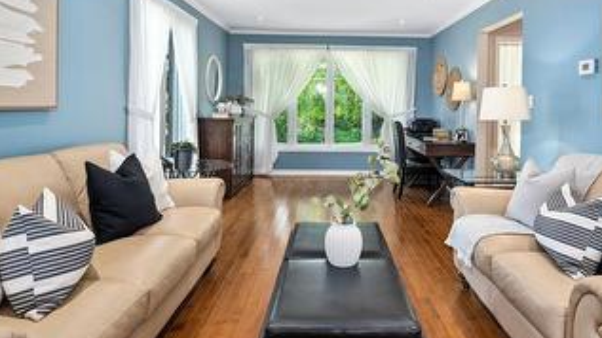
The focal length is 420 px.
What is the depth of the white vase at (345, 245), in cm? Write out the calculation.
Opposite edges: (343, 223), (343, 268)
Physical size ≈ 22.2 cm
Size in the image = 268 - 223 = 45 px
Distance from the camera = focal length × physical size / size in the image = 420 × 22.2 / 45 = 207.2 cm
